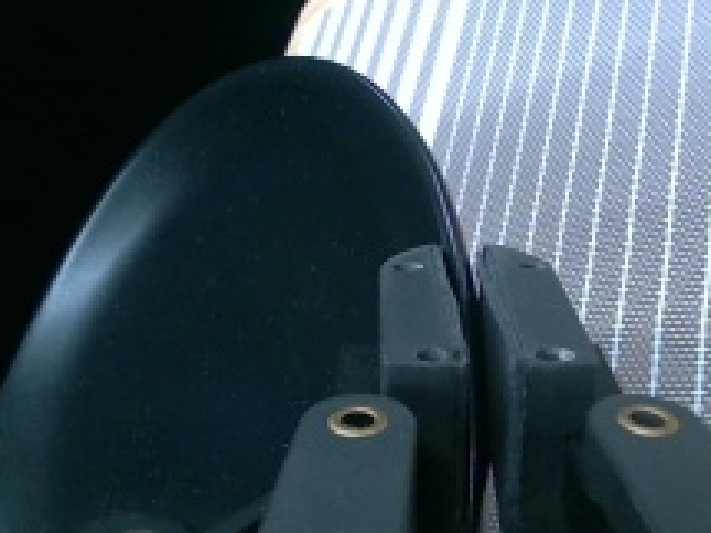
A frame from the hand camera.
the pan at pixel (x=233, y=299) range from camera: 199 millimetres.
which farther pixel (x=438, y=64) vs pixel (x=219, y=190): Pixel (x=438, y=64).
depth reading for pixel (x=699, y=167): 208 millimetres.
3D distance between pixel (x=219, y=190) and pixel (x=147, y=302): 44 millimetres.
